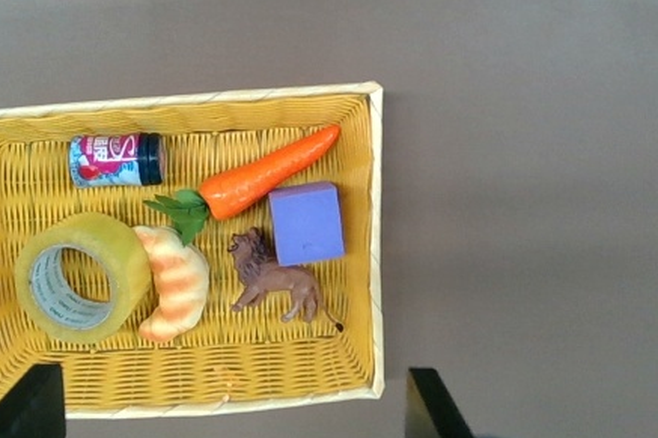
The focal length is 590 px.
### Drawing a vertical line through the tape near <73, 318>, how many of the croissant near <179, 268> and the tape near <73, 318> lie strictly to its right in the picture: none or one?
one

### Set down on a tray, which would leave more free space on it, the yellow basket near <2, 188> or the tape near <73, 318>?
the tape

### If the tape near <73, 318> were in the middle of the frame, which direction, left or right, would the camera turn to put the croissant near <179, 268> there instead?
right

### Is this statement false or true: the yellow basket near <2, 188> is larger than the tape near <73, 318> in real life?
true

